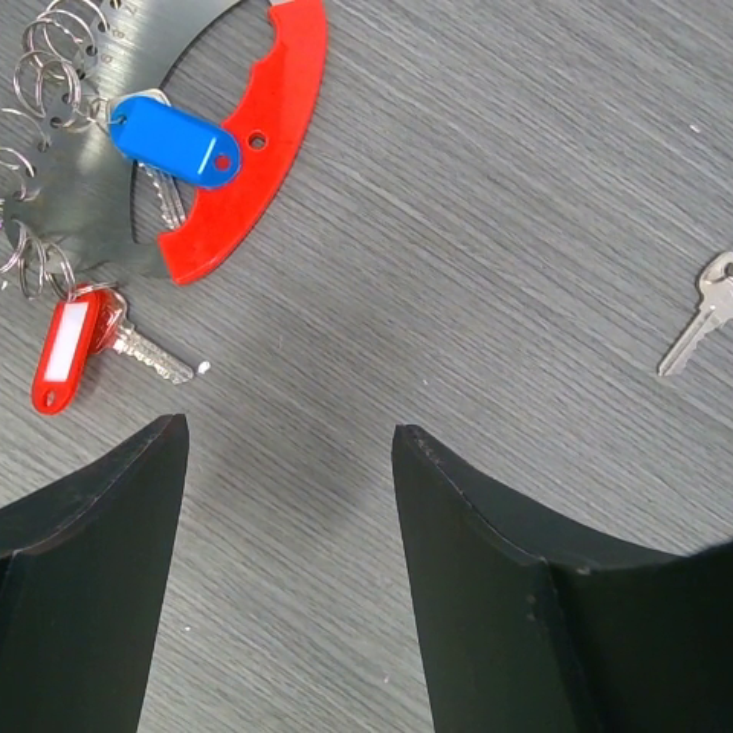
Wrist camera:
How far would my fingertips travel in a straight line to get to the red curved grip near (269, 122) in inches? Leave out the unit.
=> 5
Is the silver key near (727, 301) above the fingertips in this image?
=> yes
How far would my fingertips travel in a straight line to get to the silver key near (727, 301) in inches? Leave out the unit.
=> 7
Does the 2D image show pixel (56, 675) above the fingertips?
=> no
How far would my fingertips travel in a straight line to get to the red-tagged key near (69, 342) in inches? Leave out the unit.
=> 4
